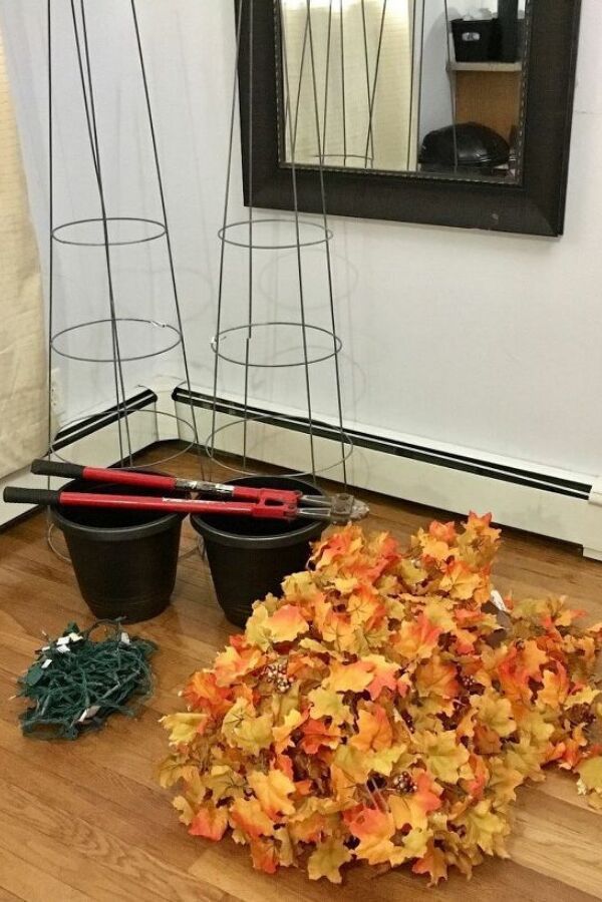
A straight line from the red metal handle near (179, 505) to the black plastic planter near (255, 550) would be 0.2 m long.
The length of the pot rim near (112, 530) is about 0.3 m.
Between the wire cage ring near (272, 422) and the black plastic planter near (255, 550), the one lying at greater depth is the wire cage ring.
The span of the wire cage ring near (272, 422) along its longest direction is 0.4 m.
Measured along its longest side, the green electrical cord is about 0.3 m.
The depth at the black plastic pot near (120, 553) is 3.1 m.
The distance between the lens and the red metal handle near (179, 505) is 3.1 m.
